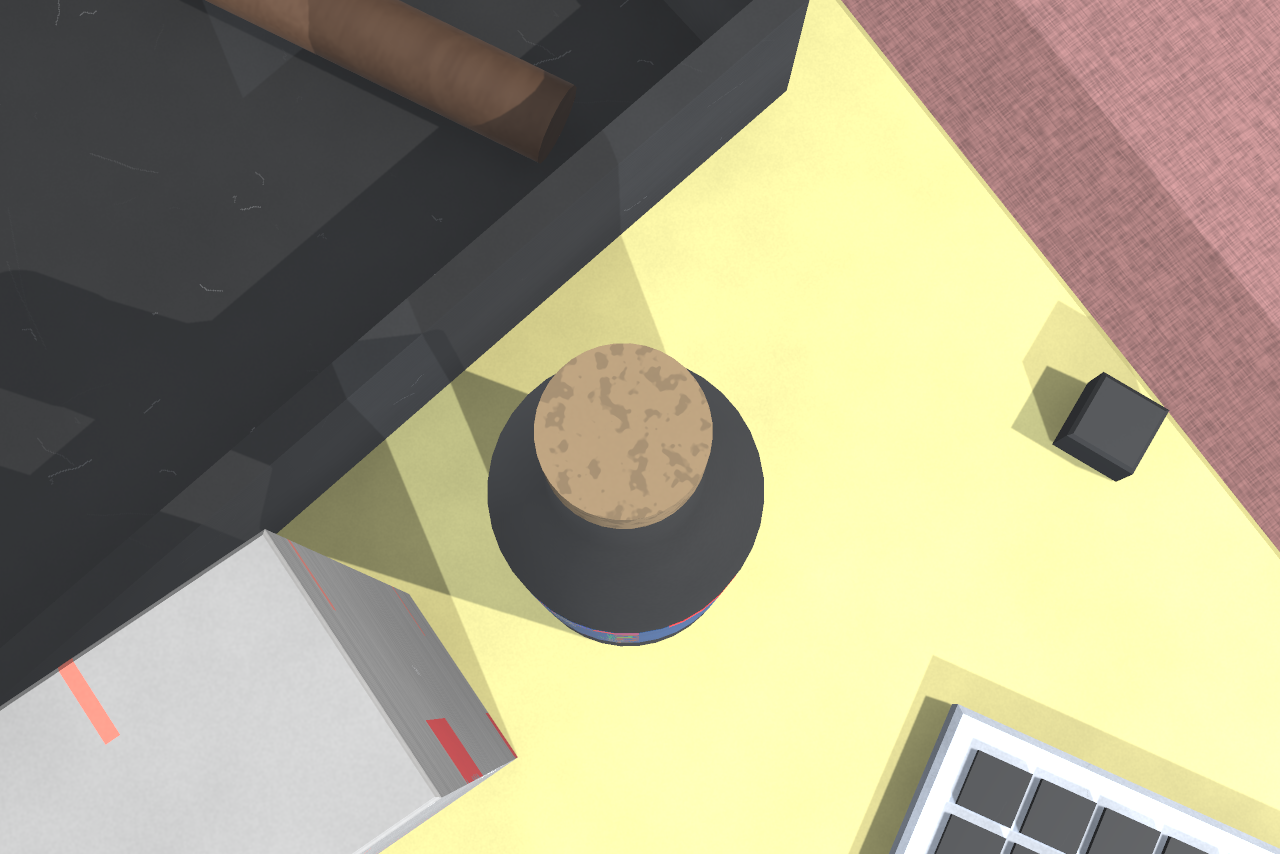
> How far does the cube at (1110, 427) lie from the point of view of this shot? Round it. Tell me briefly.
0.53 meters.
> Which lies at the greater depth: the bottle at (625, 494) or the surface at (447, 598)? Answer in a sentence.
The surface at (447, 598) is deeper.
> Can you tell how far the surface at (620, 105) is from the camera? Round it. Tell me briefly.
0.56 meters.
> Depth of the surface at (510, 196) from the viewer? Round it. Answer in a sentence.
The camera is 0.56 meters from the surface at (510, 196).
